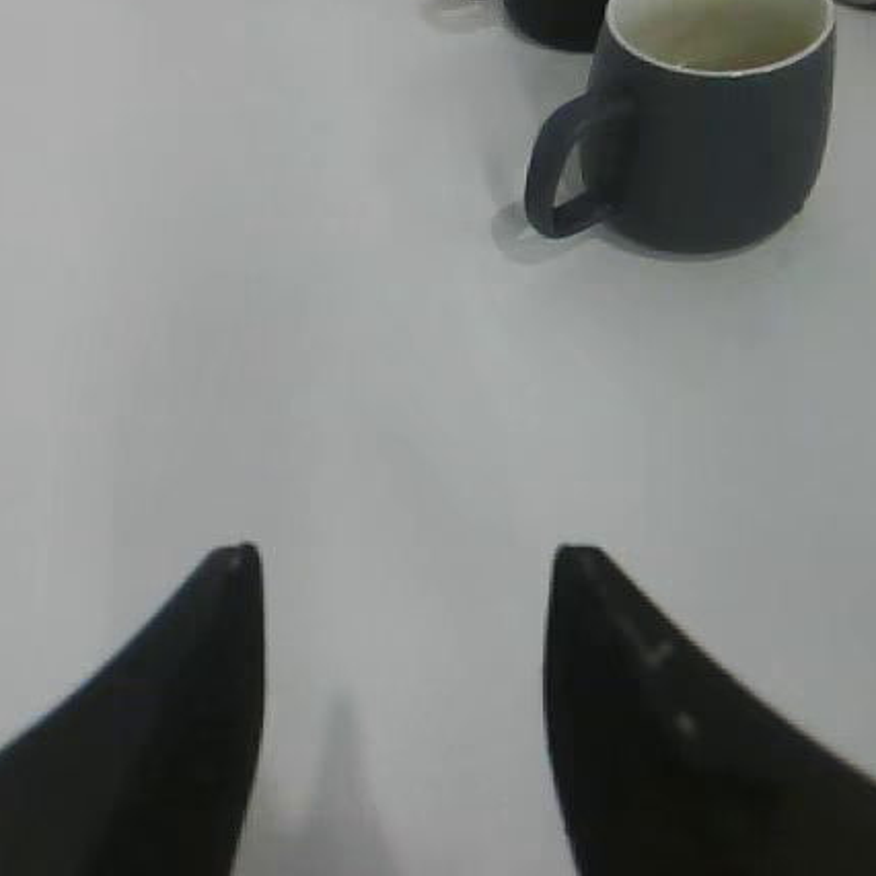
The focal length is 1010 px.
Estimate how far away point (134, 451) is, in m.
0.361
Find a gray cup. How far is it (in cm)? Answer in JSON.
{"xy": [698, 126], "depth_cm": 34.5}
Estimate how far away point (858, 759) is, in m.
0.264
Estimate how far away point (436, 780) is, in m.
0.274
